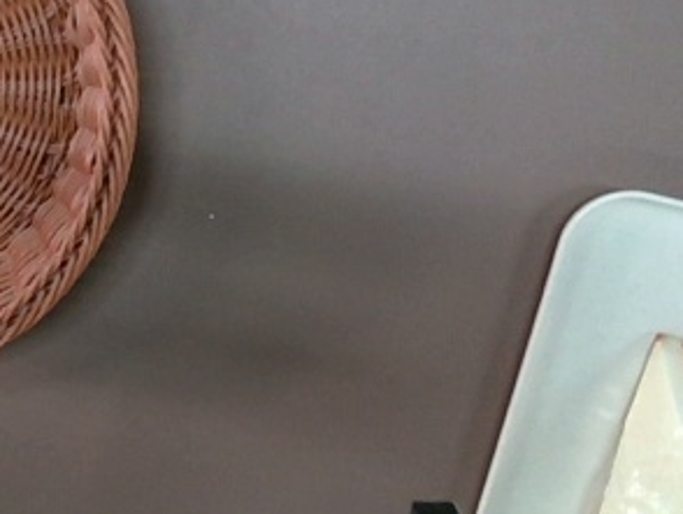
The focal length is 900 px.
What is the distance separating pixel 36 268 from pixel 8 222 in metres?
0.046

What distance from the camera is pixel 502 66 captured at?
455 millimetres

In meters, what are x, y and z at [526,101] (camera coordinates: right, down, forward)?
(0.090, -0.078, 0.460)

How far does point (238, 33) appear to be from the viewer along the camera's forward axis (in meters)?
0.444

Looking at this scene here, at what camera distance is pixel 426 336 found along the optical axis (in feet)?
1.599

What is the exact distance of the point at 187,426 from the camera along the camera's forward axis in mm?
493

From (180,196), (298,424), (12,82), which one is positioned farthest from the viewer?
(298,424)

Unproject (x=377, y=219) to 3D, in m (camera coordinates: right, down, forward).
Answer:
(0.017, -0.020, 0.471)

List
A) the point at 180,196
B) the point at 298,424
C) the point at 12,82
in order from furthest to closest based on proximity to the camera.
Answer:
the point at 298,424 > the point at 180,196 > the point at 12,82

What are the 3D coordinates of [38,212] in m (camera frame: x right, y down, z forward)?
(-0.155, -0.022, 0.446)

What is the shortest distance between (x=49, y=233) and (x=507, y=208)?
0.755 ft

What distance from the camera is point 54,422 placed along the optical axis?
489 millimetres

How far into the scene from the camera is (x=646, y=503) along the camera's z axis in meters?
0.487

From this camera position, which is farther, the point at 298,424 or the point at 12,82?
the point at 298,424

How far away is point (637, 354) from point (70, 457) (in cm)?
30.7

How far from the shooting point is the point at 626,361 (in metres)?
0.494

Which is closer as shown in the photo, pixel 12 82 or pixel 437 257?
pixel 12 82

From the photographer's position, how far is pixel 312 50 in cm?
44.8

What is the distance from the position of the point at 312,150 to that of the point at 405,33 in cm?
7.4

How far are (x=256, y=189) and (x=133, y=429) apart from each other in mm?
150

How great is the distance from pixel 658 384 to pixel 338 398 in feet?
0.526

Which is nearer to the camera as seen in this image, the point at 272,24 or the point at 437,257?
the point at 272,24

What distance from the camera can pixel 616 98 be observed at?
0.461 meters
